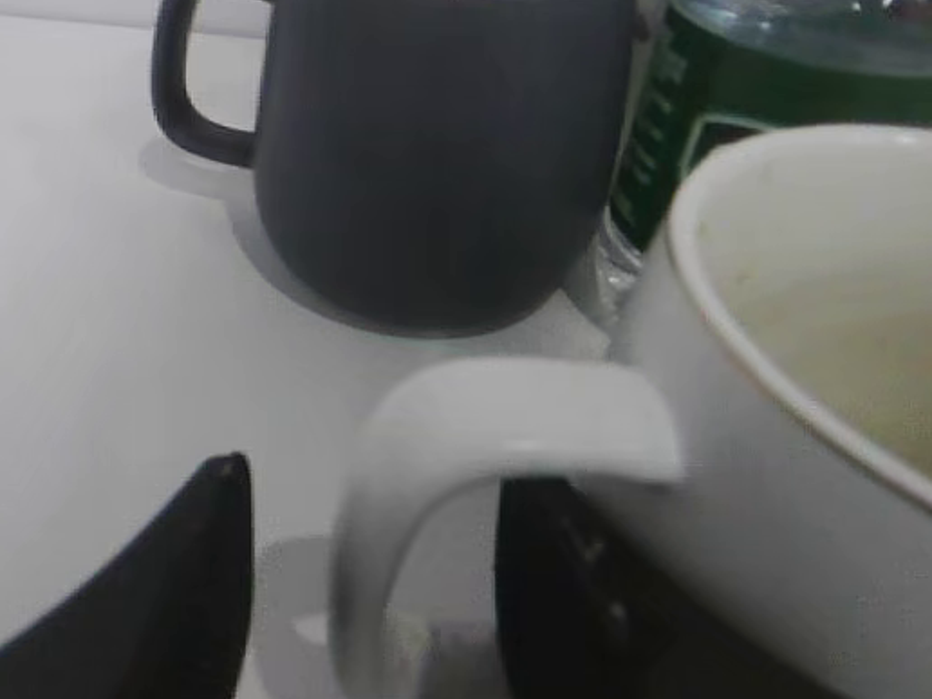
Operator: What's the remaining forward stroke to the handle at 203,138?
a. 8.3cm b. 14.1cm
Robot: b.
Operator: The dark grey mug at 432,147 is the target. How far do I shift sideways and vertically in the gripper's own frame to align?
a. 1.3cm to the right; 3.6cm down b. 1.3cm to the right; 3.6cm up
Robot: b.
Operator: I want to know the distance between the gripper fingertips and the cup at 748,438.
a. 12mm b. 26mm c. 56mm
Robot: c.
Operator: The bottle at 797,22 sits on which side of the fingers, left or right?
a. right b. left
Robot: a.
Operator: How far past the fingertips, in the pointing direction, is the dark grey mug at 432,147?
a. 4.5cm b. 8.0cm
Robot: b.
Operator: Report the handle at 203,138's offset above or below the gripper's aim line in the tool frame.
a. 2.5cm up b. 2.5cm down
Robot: a.
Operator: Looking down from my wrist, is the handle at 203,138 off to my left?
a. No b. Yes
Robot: b.
